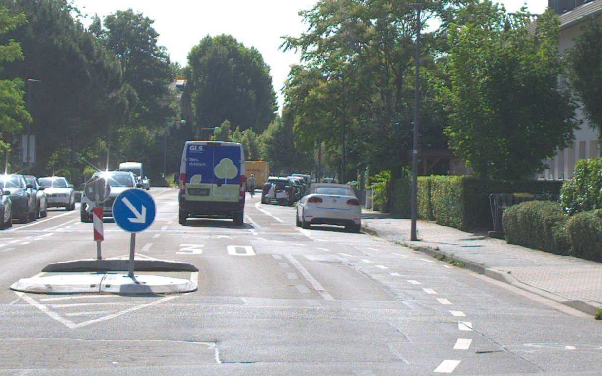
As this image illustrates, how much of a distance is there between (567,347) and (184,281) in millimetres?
7650

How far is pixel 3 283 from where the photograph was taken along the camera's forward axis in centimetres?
2243

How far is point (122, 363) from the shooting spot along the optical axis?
13.4 m

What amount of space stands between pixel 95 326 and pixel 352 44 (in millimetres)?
55598

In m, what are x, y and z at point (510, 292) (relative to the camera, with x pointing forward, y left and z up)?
(22.98, -2.87, -1.43)

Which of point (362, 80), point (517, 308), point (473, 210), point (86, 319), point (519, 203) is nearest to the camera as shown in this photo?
point (86, 319)

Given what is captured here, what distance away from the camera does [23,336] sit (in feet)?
51.4

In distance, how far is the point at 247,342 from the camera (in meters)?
15.2

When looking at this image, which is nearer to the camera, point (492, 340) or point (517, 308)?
point (492, 340)

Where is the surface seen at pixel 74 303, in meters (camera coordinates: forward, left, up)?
(19.17, 2.61, -1.32)

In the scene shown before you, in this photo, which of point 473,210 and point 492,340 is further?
point 473,210

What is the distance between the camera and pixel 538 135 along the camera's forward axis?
46712mm

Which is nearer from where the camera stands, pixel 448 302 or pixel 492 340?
pixel 492 340

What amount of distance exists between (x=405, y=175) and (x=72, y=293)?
5116cm

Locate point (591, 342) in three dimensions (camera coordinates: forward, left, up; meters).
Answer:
(15.93, -2.76, -1.46)

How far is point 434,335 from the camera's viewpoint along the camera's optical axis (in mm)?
16282

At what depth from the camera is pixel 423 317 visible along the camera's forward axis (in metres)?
18.2

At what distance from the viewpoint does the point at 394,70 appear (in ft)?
229

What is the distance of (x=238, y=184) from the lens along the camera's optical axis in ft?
167

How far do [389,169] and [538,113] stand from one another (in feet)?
107

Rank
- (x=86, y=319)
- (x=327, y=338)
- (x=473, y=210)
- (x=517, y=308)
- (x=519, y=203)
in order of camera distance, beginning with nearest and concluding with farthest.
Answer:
(x=327, y=338), (x=86, y=319), (x=517, y=308), (x=519, y=203), (x=473, y=210)

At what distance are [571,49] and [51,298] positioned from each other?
30690 mm

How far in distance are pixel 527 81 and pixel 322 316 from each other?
29943 mm
